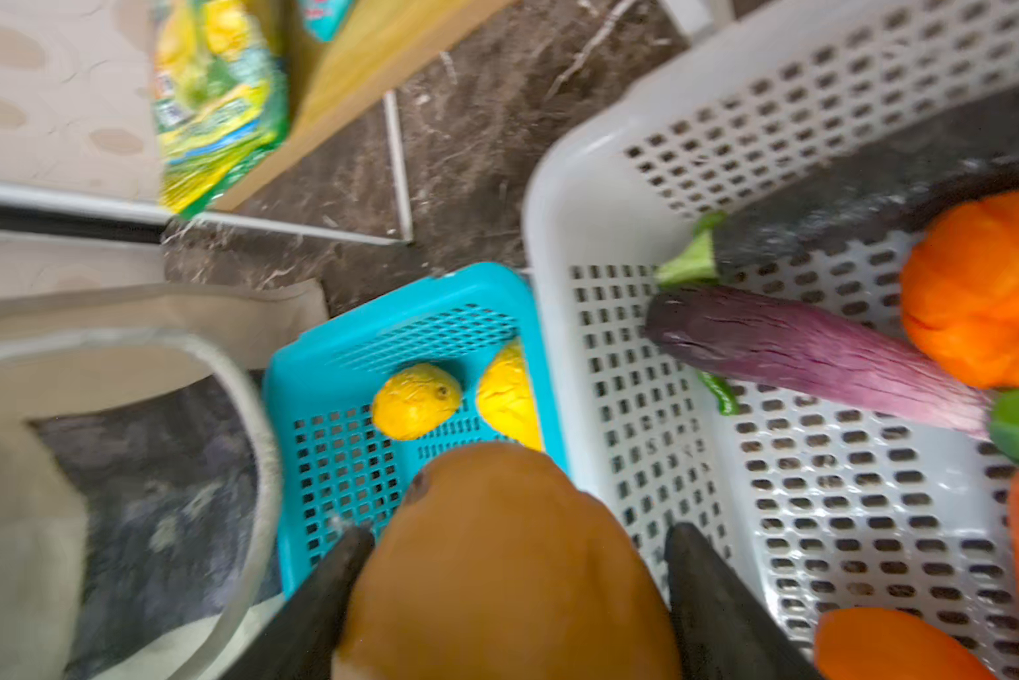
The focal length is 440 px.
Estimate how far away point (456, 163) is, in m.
0.378
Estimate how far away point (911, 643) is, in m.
0.180
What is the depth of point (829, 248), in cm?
22.8
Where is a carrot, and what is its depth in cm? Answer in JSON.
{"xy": [882, 653], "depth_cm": 18.0}
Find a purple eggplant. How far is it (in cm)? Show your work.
Position in the image: (737, 334)
Edge pixels: (812, 394), (831, 314)
Apparent size = √((831 − 812)² + (394 − 314)²) = 82 px
Physical size ≈ 3.4 cm
Depth = focal length × physical size / apparent size = 440 × 3.4 / 82 = 18.2 cm
